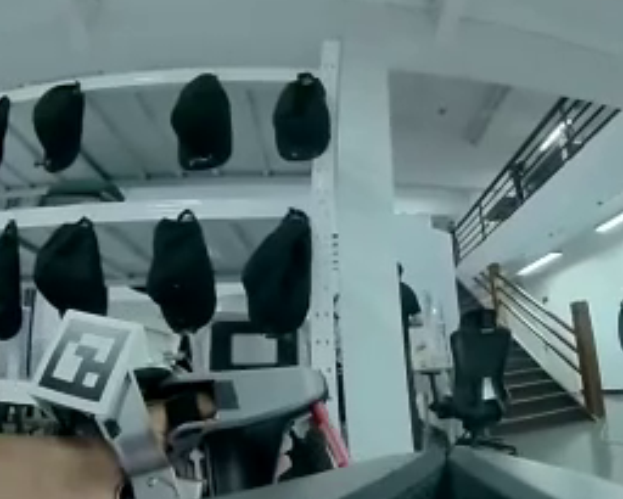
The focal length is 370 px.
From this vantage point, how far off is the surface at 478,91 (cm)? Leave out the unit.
366.0
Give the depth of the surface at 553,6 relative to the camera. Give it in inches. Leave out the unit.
63.3
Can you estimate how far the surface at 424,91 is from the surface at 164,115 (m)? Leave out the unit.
3.288
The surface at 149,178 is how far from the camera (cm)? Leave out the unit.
171.6
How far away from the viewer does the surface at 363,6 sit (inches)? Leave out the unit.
74.9
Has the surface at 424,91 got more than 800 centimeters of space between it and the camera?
Nope.
